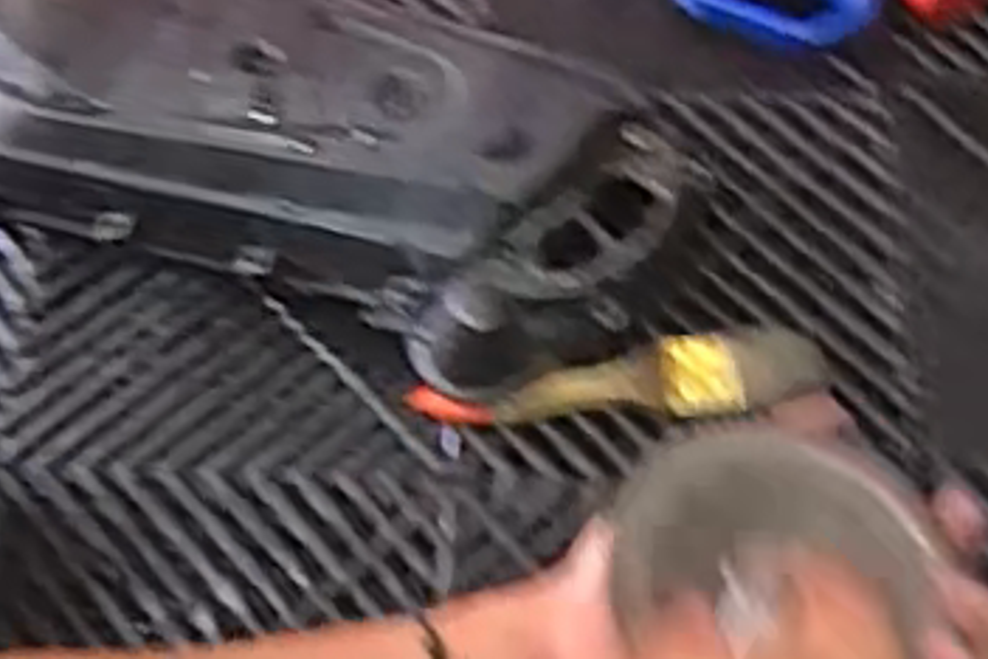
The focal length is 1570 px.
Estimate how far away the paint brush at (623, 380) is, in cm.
70.4
